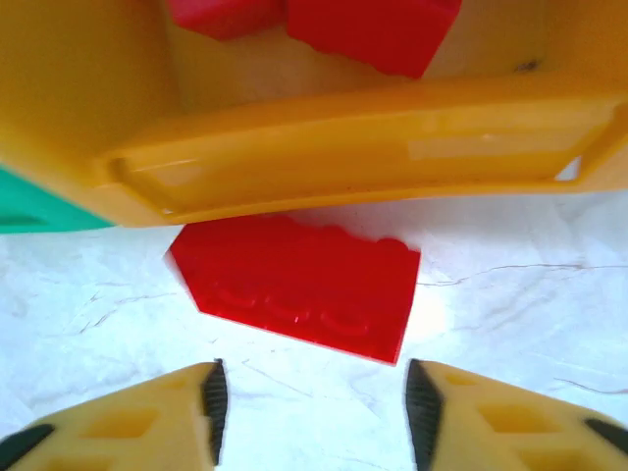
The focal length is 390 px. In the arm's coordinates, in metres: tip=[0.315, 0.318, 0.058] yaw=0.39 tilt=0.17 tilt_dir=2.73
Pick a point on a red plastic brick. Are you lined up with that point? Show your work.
Red plastic brick: pixel (326, 287)
Going straight down, the gripper lands at: (322, 340)
Error right in the picture ≈ 0.002 m
Error up in the picture ≈ 0.014 m
Picture right, in the arm's axes = (cos(yaw), sin(yaw)) = (cos(0.39), sin(0.39)) = (0.925, 0.380)
Picture up, in the arm's axes = (-sin(yaw), cos(yaw)) = (-0.380, 0.925)
Move = error right · picture right + error up · picture up = 0.002 · (0.925, 0.380) + 0.014 · (-0.380, 0.925) = (-0.003, 0.014) m
Goal = tip + move = (0.315, 0.318) + (-0.003, 0.014) = (0.312, 0.332) m
Length of the move = √((-0.003)² + 0.014²) = 0.014 m
Lined up (within 0.02 m)? 0.014 < 0.02, so yes
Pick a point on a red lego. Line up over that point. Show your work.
Red lego: pixel (214, 19)
Going straight down, the gripper lands at: (322, 340)
Error right in the picture ≈ -0.022 m
Error up in the picture ≈ 0.081 m
Picture right, in the arm's axes = (cos(yaw), sin(yaw)) = (cos(0.39), sin(0.39)) = (0.925, 0.380)
Picture up, in the arm's axes = (-sin(yaw), cos(yaw)) = (-0.380, 0.925)
Move = error right · picture right + error up · picture up = -0.022 · (0.925, 0.380) + 0.081 · (-0.380, 0.925) = (-0.051, 0.067) m
Goal = tip + move = (0.315, 0.318) + (-0.051, 0.067) = (0.264, 0.385) m
Length of the move = √((-0.051)² + 0.067²) = 0.084 m
Lined up already (within 0.02 m)? 0.084 ≥ 0.02, so no
